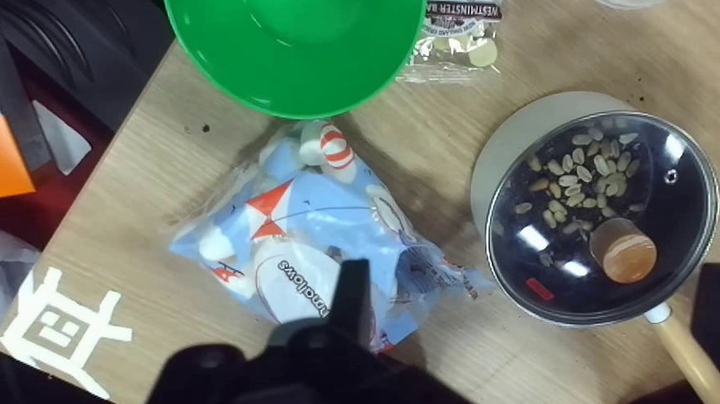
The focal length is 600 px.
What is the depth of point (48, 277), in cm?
48.8
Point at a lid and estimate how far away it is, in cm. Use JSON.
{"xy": [616, 164], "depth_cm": 49.6}
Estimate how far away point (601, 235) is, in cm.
40.1
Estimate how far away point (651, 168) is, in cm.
50.0
